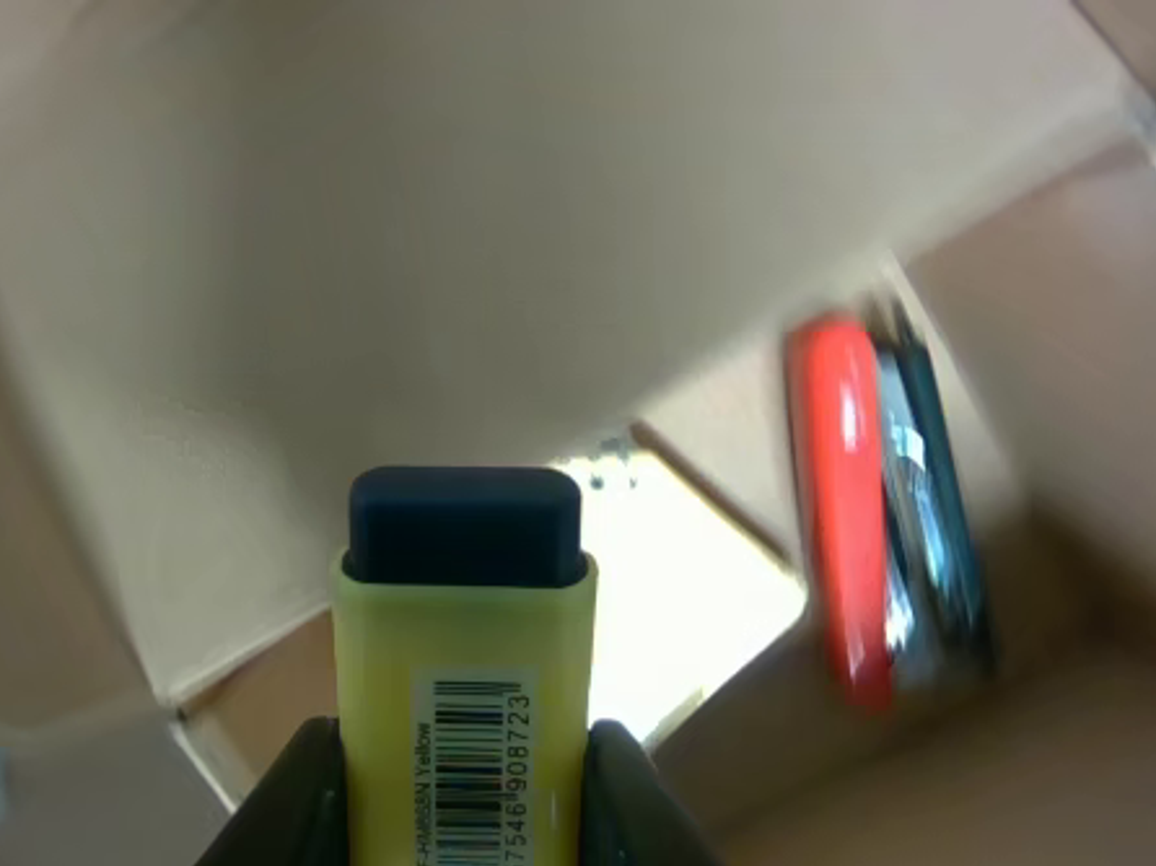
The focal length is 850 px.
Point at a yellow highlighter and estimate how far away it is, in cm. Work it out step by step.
Position in the image: (465, 569)
Edges: (340, 700), (587, 700)
Span in pixels = 587 − 340 = 247 px
Actual span ≈ 2.4 cm
Distance from the camera = focal length × actual span / span in pixels = 850 × 2.4 / 247 = 8.3 cm
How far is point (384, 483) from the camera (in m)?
0.08
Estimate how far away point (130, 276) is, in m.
0.24
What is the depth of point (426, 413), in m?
0.24
